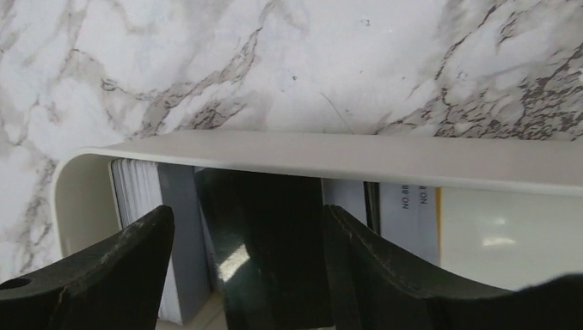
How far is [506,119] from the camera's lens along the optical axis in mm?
167

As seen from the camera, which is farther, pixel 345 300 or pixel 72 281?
pixel 345 300

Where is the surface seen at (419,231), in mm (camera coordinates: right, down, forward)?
(52, 28, 157)

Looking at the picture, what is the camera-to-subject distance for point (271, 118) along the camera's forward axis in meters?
0.205

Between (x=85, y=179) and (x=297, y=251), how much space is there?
0.334 ft

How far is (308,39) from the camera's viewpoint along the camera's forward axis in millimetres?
189

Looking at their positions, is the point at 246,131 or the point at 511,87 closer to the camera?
the point at 511,87

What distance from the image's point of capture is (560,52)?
15.6 centimetres

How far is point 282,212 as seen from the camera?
16.3 cm

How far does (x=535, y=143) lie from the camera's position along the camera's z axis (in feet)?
0.519

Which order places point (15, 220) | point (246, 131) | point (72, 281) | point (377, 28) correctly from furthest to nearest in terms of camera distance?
point (15, 220) → point (246, 131) → point (377, 28) → point (72, 281)

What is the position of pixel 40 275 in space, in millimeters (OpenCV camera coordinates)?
(-55, 24, 77)

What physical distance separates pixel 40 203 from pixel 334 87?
25.6 cm

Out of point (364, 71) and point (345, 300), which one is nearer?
point (345, 300)

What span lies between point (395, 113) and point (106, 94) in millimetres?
185

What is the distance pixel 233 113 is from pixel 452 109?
0.113 metres

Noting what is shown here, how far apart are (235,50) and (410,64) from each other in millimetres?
92

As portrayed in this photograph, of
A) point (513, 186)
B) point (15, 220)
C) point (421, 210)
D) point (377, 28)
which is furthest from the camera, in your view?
point (15, 220)

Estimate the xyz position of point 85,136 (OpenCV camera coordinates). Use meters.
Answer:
(-0.147, -0.021, 0.256)

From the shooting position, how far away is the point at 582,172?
114 mm

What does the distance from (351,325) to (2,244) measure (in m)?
0.354

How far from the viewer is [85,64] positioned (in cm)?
24.2

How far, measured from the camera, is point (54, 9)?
24.2 centimetres
